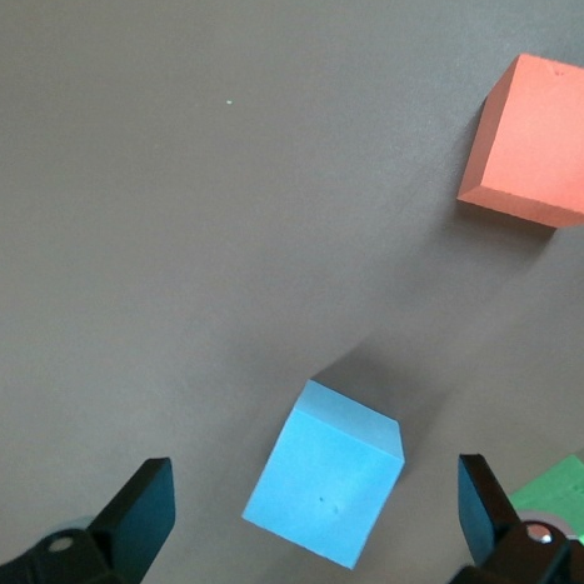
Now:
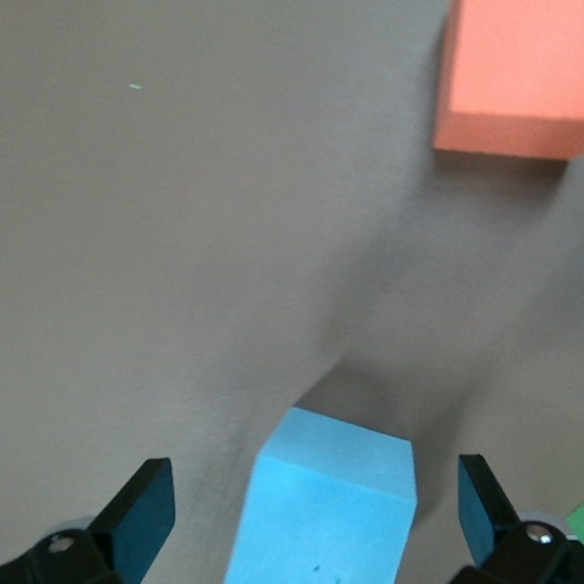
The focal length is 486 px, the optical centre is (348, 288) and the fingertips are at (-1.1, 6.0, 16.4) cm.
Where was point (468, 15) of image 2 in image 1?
[505, 120]
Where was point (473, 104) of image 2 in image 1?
[497, 182]
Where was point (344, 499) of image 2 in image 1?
[350, 451]
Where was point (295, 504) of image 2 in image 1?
[314, 449]
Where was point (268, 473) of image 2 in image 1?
[296, 422]
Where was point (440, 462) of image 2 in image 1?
[419, 440]
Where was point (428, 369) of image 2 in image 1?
[421, 368]
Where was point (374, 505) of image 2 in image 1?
[372, 458]
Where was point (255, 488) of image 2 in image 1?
[285, 432]
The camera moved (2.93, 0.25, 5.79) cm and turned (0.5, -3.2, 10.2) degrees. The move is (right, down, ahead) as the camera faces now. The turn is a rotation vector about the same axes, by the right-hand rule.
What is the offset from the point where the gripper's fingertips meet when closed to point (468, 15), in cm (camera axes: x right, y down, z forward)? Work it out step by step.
Match in image 1: (505, 120)
Lens distortion: small
Without the rotation = (505, 120) rotated by (-0.5, 3.2, -10.2) degrees = (502, 94)
Disparity in y = 94 - 15 = 79 px
Pixels from centre = 94 - 288 = -194 px
Depth = (focal length * move down - pixels from centre * move ahead) / disparity = (486 * 0.25 - (-194) * 5.79) / 79 = (121.5 - (-1123.26)) / 79 = 1244.76 / 79 = 15.8 cm
Right of the camera = (x - centre x) * depth / focal length = (468 - 348) * 15.8 / 486 = 3.9 cm
Down from the camera = (y - centre y) * depth / focal length = (15 - 288) * 15.8 / 486 = -8.9 cm
Offset = (right, down, depth) - fingertips = (3.9, -8.9, 15.8) - (-1.1, 6.0, 16.4) = (5.0, -14.9, -0.6) cm
If I closed now, would that point be between the fingertips? no
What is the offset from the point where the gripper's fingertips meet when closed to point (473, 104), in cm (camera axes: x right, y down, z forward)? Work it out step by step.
Match in image 1: (497, 182)
Lens distortion: small
Without the rotation = (497, 182) rotated by (-0.5, 3.2, -10.2) degrees = (505, 157)
Disparity in y = 157 - 104 = 53 px
Pixels from centre = 157 - 288 = -131 px
Depth = (focal length * move down - pixels from centre * move ahead) / disparity = (486 * 0.25 - (-131) * 5.79) / 53 = (121.5 - (-758.49)) / 53 = 879.99 / 53 = 16.6 cm
Right of the camera = (x - centre x) * depth / focal length = (473 - 348) * 16.6 / 486 = 4.3 cm
Down from the camera = (y - centre y) * depth / focal length = (104 - 288) * 16.6 / 486 = -6.3 cm
Offset = (right, down, depth) - fingertips = (4.3, -6.3, 16.6) - (-1.1, 6.0, 16.4) = (5.4, -12.3, 0.2) cm
If I closed now, would that point be between the fingertips? no
